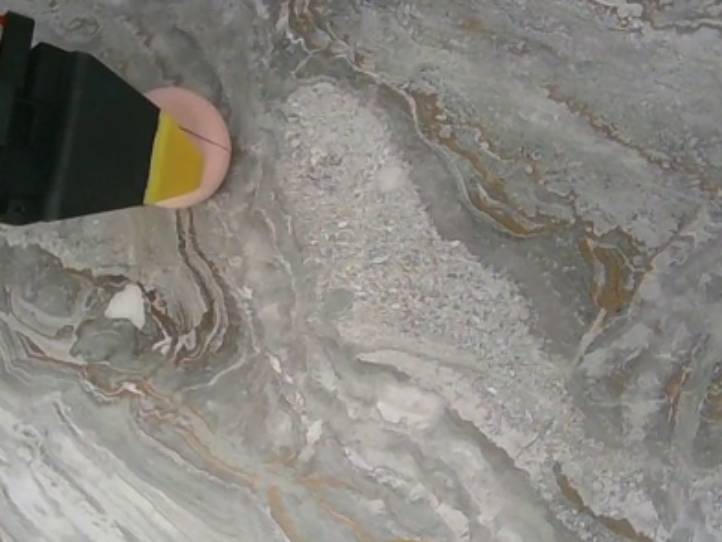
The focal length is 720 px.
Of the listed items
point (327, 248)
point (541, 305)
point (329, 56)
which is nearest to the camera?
point (541, 305)

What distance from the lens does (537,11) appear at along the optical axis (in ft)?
0.990

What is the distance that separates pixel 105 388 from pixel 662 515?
0.721 ft

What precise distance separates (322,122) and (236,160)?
0.042 meters

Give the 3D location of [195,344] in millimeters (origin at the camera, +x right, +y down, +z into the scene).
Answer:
(-69, 31, 296)

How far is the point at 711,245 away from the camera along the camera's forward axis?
0.836 feet

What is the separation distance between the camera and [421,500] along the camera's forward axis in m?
0.253

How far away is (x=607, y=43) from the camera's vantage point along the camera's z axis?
289 millimetres

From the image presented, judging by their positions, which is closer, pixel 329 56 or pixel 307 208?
pixel 307 208

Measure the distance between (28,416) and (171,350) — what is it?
75mm

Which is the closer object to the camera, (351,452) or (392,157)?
(351,452)

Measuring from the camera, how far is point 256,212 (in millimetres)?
308

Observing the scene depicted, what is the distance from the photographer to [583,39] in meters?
0.292

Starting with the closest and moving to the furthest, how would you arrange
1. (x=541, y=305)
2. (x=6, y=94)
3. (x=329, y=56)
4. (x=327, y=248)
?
(x=6, y=94) → (x=541, y=305) → (x=327, y=248) → (x=329, y=56)

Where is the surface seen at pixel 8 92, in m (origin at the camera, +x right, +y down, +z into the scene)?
(-0.111, -0.056, 0.220)

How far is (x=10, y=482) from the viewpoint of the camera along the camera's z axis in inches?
11.79

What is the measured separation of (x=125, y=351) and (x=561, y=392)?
0.588ft

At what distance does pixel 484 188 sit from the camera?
28.4cm

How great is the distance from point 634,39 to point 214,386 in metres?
0.214

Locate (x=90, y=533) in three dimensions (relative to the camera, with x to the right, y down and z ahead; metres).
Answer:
(-0.111, 0.108, 0.282)

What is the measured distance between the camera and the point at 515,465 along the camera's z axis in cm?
24.8

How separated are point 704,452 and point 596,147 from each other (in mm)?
115

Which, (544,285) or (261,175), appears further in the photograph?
(261,175)
